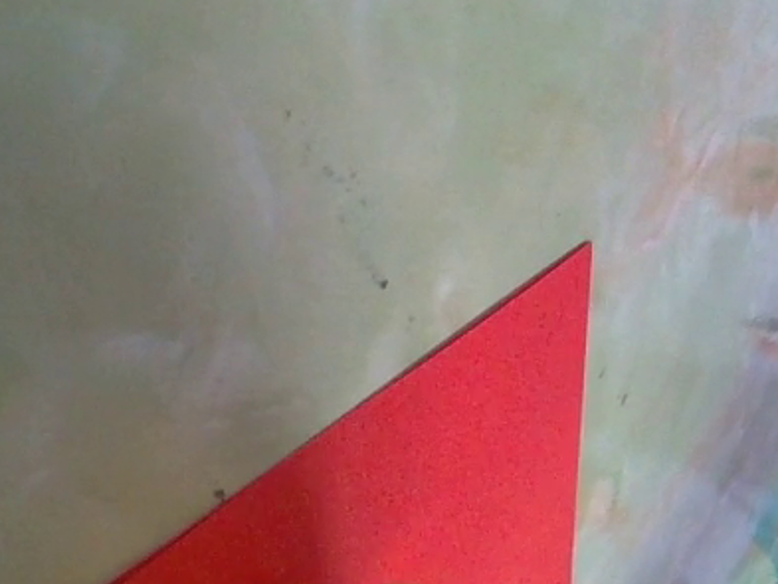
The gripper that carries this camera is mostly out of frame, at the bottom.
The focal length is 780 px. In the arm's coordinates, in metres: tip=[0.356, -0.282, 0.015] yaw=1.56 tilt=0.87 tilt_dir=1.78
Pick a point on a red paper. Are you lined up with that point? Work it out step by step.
Red paper: pixel (440, 487)
Going straight down, the gripper lands at: (334, 565)
Offset right in the image ~ 0.022 m
Offset up in the image ~ 0.001 m
Image right, in the arm's axes = (cos(yaw), sin(yaw)) = (cos(1.56), sin(1.56)) = (0.011, 1.000)
Image up, in the arm's axes = (-sin(yaw), cos(yaw)) = (-1.000, 0.011)
Move = offset right * image right + offset up * image up = 0.022 * (0.011, 1.000) + 0.001 * (-1.000, 0.011) = (-0.001, 0.022) m
Goal = tip + move = (0.356, -0.282) + (-0.001, 0.022) = (0.355, -0.260) m
Length of the move = sqrt((-0.001)**2 + 0.022**2) = 0.022 m
Lined up (within 0.02 m)? 0.022 >= 0.02, so no
